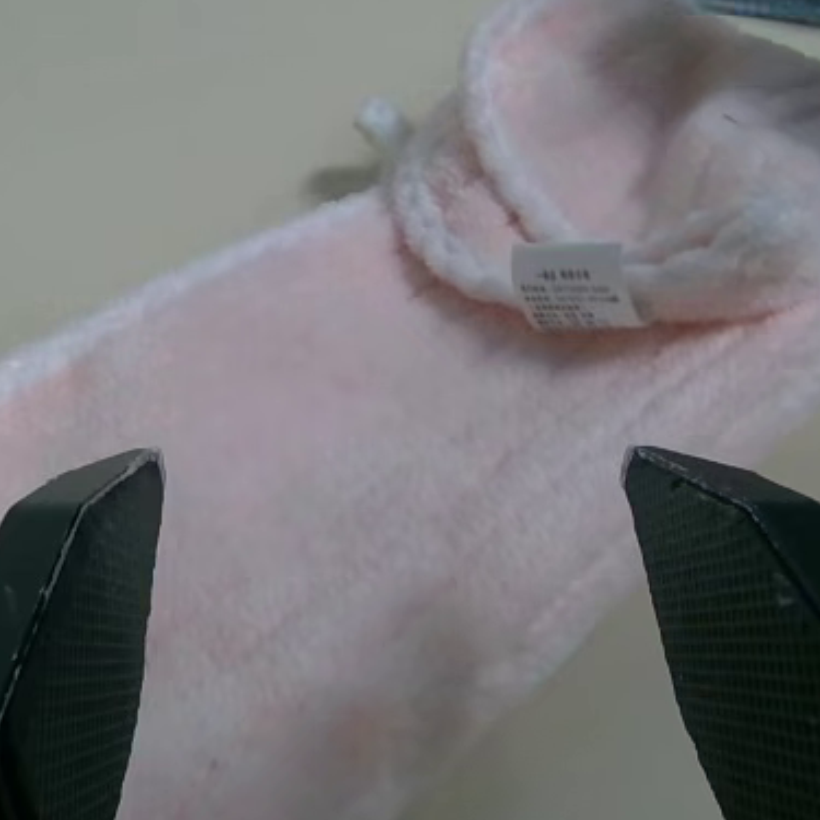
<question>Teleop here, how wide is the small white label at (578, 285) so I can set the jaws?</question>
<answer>2.2cm</answer>
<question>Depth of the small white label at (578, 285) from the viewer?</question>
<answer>16.4cm</answer>
